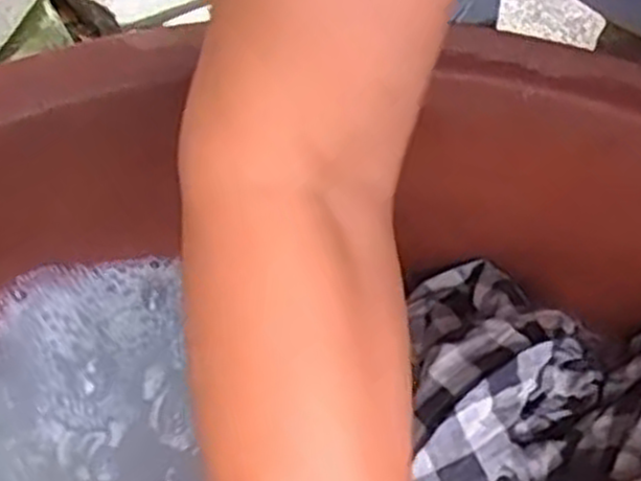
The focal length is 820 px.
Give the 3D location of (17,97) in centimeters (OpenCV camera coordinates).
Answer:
(-14.5, -6.8, 37.9)

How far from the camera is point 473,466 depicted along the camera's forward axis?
35.6 centimetres

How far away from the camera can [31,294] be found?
1.431 ft

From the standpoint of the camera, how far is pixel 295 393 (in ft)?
0.811

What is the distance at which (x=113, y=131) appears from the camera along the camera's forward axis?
395 millimetres

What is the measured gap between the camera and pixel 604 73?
391 mm

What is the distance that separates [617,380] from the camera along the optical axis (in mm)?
414

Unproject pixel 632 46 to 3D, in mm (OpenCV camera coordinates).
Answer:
(222, -140, 605)

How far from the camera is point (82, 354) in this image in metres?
0.432

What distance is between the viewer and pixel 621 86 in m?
0.387

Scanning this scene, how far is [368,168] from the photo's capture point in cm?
26.5

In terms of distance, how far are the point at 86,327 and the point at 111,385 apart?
35 mm

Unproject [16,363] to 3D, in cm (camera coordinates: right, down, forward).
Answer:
(-16.0, 6.4, 42.4)

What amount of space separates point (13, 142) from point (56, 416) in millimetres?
142
